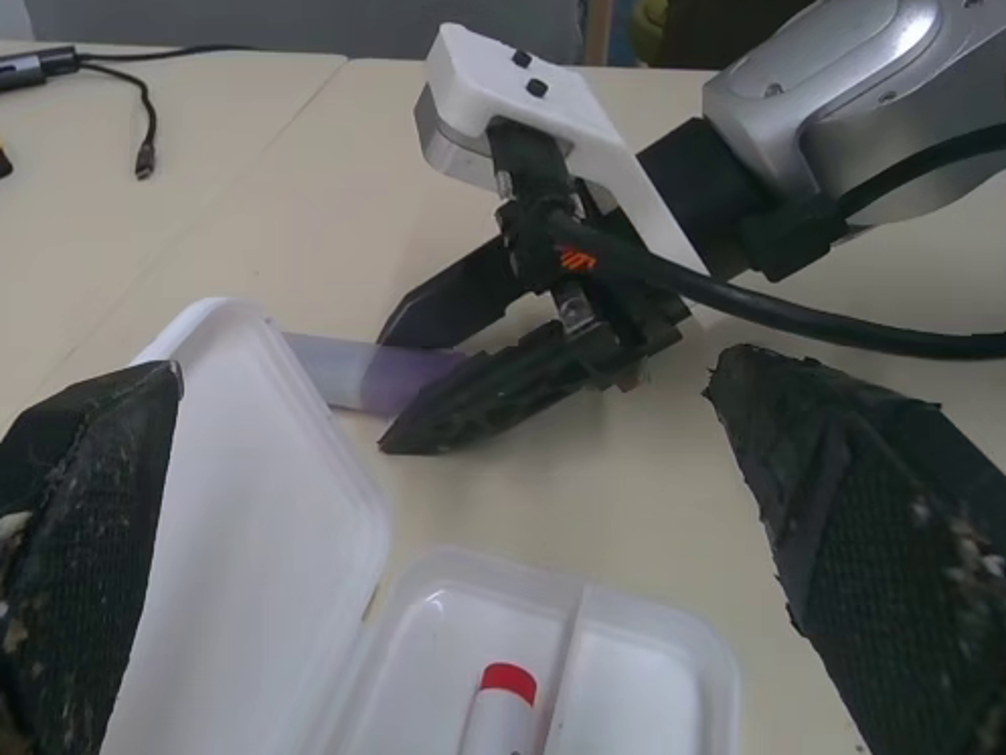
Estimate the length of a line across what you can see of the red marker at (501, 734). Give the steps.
Real size ≈ 1.6 cm
Edges: (466, 728), (533, 741)
Size in the image = sqrt((533 - 466)^2 + (741 - 728)^2) = 68 px
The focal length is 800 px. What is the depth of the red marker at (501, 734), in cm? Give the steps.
Depth = focal length * real size / size in the image = 800 * 1.6 / 68 = 18.8 cm
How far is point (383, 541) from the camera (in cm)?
22.8
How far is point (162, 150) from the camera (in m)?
0.467
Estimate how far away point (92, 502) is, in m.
0.072
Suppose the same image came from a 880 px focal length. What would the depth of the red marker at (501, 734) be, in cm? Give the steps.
Depth = focal length * real size / size in the image = 880 * 1.6 / 68 = 20.7 cm
